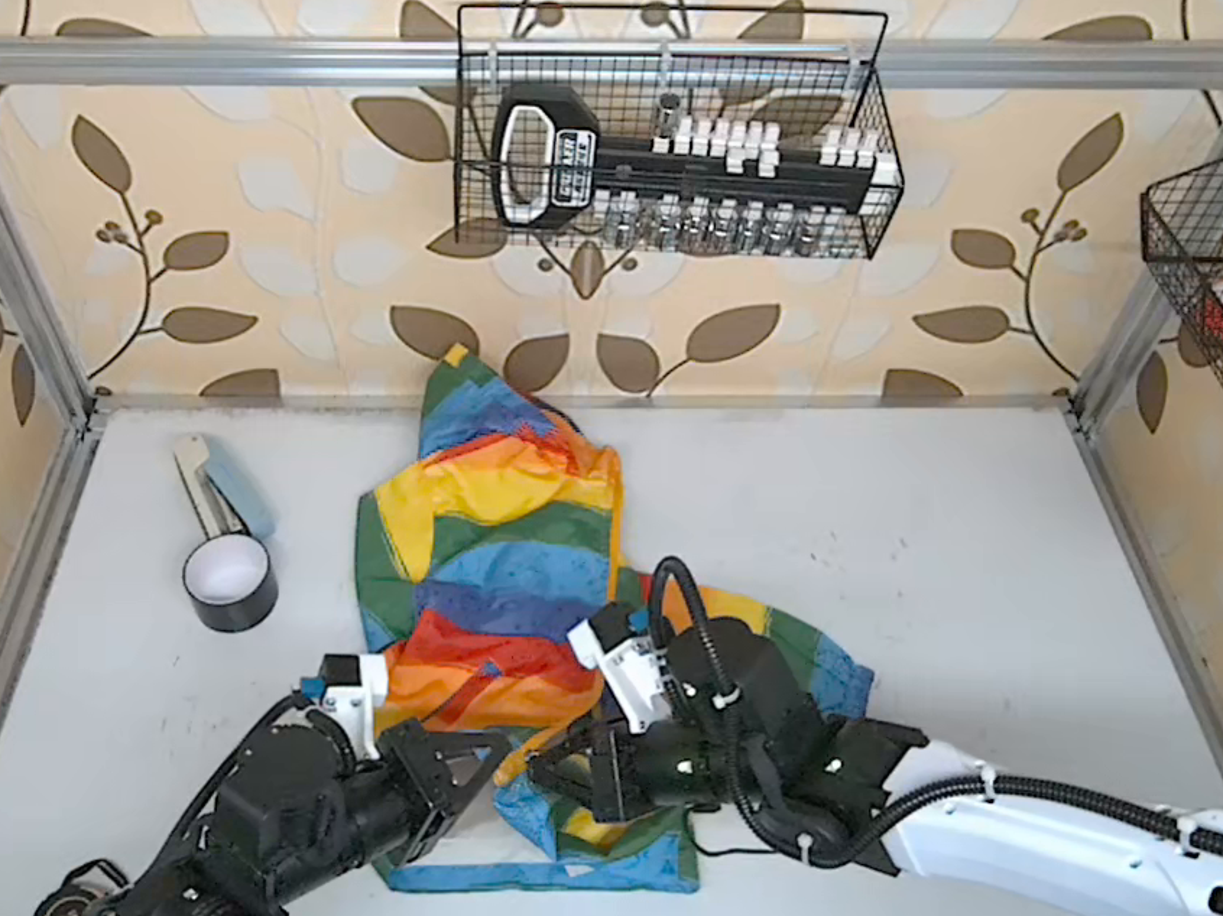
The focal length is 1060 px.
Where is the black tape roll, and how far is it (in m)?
(229, 580), 1.077 m
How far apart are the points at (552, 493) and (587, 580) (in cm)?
10.7
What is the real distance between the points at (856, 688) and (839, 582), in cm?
13.1
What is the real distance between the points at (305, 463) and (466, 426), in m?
0.20
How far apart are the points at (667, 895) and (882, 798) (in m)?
0.34
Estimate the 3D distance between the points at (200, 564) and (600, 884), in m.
0.49
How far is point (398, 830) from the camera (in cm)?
69.9
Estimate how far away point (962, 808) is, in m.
0.56
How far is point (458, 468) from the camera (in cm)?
110.5
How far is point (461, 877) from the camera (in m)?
0.89
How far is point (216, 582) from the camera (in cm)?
108.4
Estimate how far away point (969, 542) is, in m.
1.11
